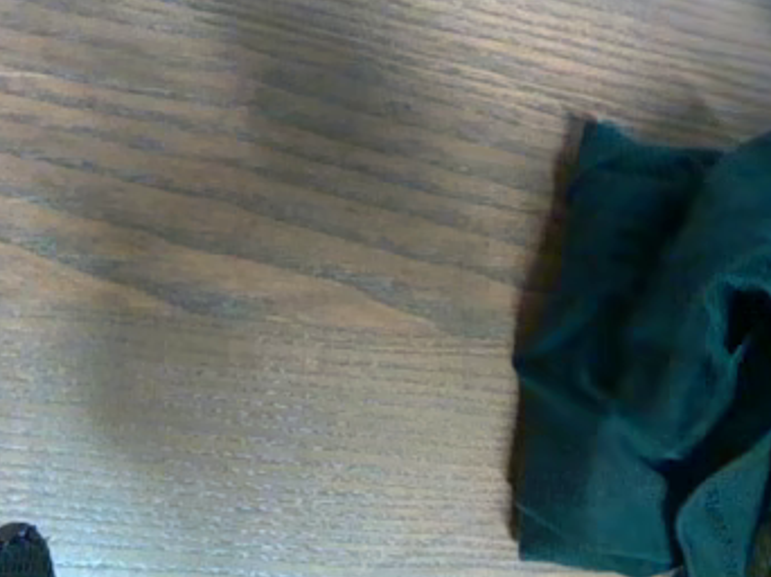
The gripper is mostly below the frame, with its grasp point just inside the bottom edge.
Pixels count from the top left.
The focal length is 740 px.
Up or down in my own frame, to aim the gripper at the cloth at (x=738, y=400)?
down

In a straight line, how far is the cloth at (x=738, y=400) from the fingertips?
0.14 m

